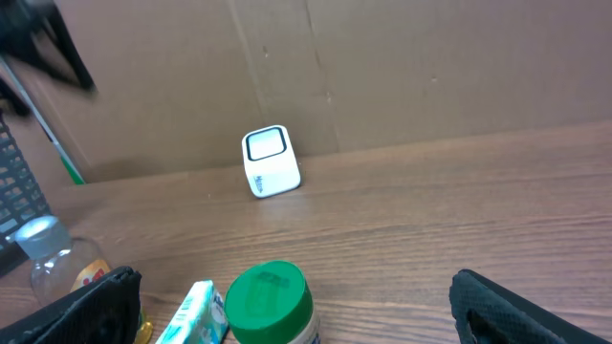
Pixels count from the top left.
### How far in front of the tool tip does the pale green packet sit along the gripper's axis, ignoring sideways offset?
A: 174 mm
B: 121 mm
C: 249 mm
B

### is the pale green packet more right than the gripper fingers
A: No
B: Yes
A

### The pale green packet relative to the end effector axis, up/down, as seen from the wrist camera?
A: up: 167 mm
B: down: 167 mm
B

### Is the small white box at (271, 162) inside 840 mm of the manipulator's finger tips?
A: Yes
B: No
A

